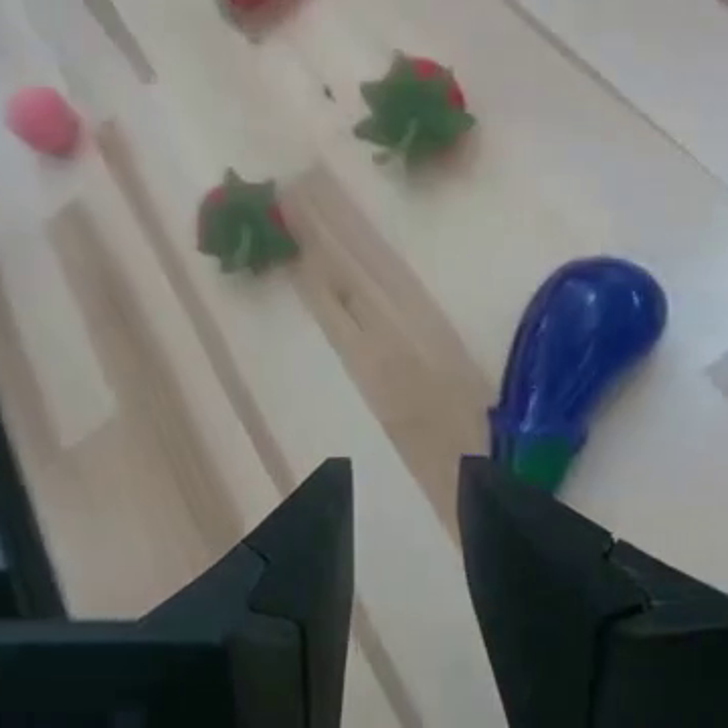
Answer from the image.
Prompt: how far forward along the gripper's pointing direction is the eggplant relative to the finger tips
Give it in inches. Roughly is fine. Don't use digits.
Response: three inches

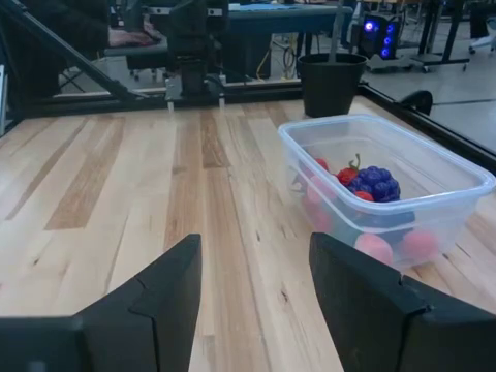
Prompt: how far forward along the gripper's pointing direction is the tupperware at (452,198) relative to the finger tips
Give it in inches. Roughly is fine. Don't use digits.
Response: five inches

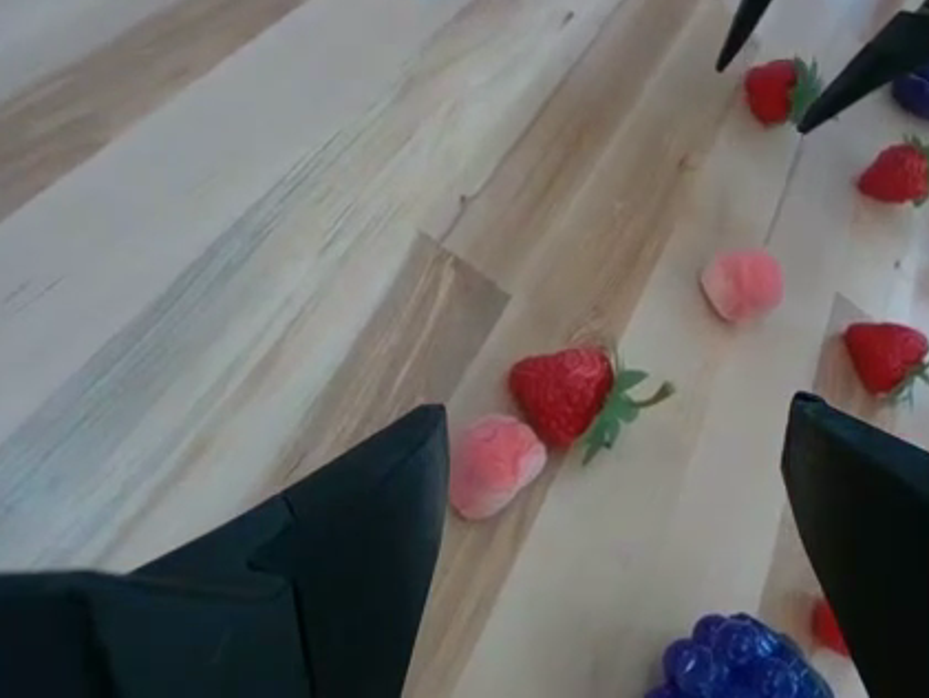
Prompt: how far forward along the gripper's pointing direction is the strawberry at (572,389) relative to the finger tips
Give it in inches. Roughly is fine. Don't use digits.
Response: four inches

